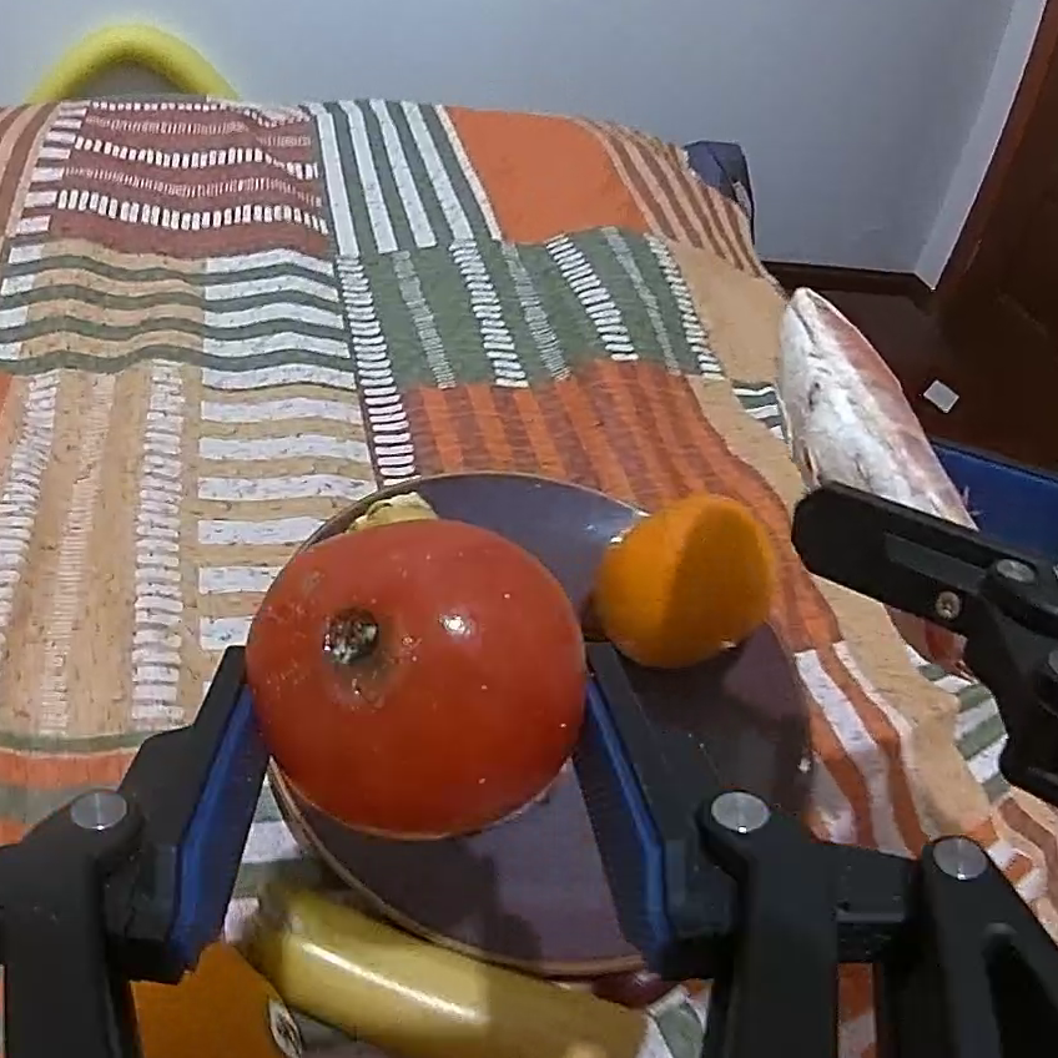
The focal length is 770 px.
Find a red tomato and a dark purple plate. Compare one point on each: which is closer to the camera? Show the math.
Red tomato: at (418, 665), depth ≈ 9.2 cm
Dark purple plate: at (515, 890), depth ≈ 19.9 cm
Compare the depths: 9.2 < 19.9
Closer to the camera: red tomato
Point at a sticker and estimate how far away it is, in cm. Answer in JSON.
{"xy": [286, 1037], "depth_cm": 13.6}
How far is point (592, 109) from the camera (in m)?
1.36
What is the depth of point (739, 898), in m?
0.06
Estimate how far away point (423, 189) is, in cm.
50.3
